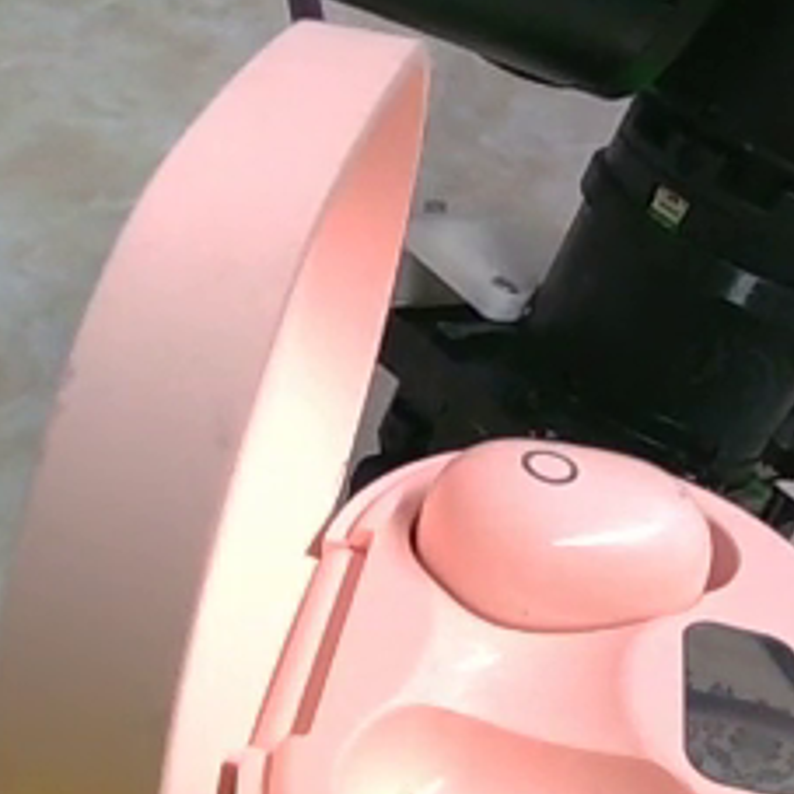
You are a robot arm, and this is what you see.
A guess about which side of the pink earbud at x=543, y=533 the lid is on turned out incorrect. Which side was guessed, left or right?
right
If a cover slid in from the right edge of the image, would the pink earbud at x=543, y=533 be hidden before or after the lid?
before
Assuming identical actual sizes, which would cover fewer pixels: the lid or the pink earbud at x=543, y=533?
the pink earbud
